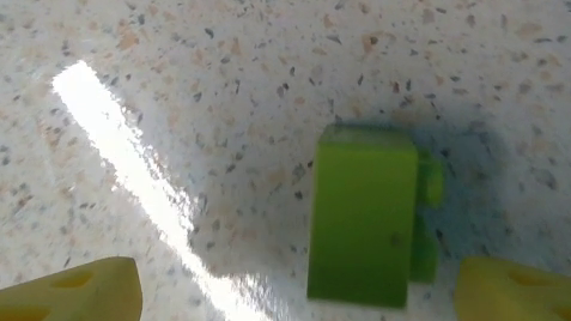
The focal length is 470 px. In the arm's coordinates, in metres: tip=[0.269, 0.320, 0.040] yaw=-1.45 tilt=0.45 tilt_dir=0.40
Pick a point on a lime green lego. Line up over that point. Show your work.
Lime green lego: pixel (374, 247)
Where the gripper would land: (296, 279)
Gap right in the image ≈ 0.016 m
Gap up in the image ≈ 0.008 m
Image right, in the arm's axes = (cos(yaw), sin(yaw)) = (cos(-1.45), sin(-1.45)) = (0.121, -0.993)
Image up, in the arm's axes = (-sin(yaw), cos(yaw)) = (0.993, 0.121)
Move = gap right * image right + gap up * image up = 0.016 * (0.121, -0.993) + 0.008 * (0.993, 0.121) = (0.010, -0.015) m
Target = tip + move = (0.269, 0.320) + (0.010, -0.015) = (0.279, 0.305) m
Distance to move = sqrt(0.010^2 + (-0.015)^2) = 0.018 m
Lined up before the move (within 0.02 m)? 0.018 < 0.02, so yes
